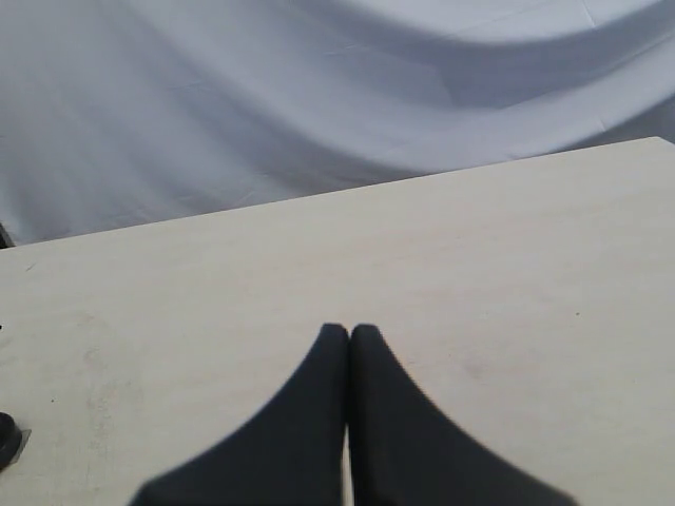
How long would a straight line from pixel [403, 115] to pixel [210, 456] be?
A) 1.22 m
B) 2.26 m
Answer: A
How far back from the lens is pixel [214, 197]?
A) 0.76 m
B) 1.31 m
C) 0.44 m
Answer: B
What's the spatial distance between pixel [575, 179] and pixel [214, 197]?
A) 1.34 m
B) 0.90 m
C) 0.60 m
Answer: B
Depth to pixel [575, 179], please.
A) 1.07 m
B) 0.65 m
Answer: B
